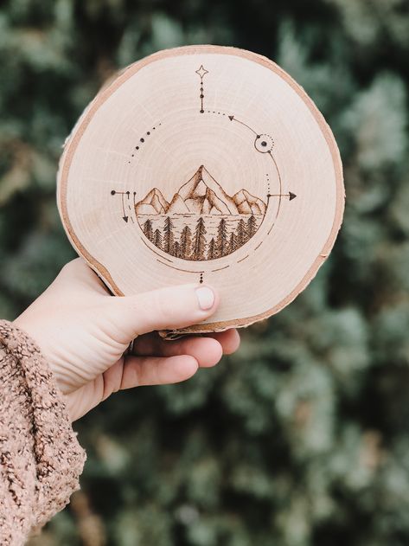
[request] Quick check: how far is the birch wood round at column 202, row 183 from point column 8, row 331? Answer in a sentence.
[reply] The Euclidean distance from the birch wood round at column 202, row 183 to point column 8, row 331 measures 13.8 centimetres.
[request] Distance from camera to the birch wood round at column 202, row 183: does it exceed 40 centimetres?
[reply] Yes.
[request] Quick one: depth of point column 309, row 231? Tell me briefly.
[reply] The scene depth at point column 309, row 231 is 51.3 centimetres.
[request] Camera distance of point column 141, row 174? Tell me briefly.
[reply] Point column 141, row 174 sits 51.4 centimetres from the camera.
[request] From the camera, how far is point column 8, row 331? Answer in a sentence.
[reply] Point column 8, row 331 lies at roughly 47.7 centimetres from the camera.
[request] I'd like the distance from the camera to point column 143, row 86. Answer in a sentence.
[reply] From the viewpoint of this photo, point column 143, row 86 is 50.8 centimetres away.
